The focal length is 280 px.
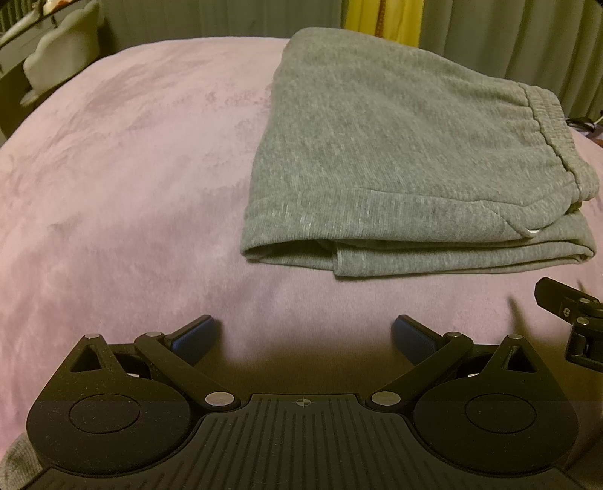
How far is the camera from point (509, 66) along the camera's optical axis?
2.414 ft

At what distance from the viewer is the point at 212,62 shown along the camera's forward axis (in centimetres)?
32.9

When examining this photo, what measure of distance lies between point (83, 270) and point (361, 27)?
1.143 meters

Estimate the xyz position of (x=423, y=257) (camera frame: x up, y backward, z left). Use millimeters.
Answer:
(-5, -162, -72)

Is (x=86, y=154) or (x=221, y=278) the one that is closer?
(x=221, y=278)

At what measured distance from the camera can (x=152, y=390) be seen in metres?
0.056

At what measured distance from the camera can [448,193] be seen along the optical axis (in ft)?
0.490

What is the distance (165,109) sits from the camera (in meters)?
0.261

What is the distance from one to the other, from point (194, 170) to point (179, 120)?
0.091m

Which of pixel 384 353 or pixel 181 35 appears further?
pixel 181 35

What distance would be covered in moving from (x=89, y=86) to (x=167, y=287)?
467 mm

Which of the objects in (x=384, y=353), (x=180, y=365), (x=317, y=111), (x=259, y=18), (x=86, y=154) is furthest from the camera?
(x=259, y=18)

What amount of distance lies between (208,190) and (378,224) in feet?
0.410

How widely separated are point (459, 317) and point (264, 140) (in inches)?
6.89

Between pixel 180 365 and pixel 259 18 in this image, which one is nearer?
pixel 180 365

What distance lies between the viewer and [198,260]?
169 millimetres

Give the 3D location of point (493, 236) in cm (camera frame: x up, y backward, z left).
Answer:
(0.7, -14.7, -11.5)

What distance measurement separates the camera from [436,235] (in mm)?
144

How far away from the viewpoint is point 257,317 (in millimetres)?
155

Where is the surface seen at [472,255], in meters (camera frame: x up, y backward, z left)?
(-0.005, -0.165, -0.111)

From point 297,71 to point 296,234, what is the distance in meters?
0.158

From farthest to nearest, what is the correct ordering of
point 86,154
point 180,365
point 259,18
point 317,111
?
point 259,18
point 86,154
point 317,111
point 180,365

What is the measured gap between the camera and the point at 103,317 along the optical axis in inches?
5.63
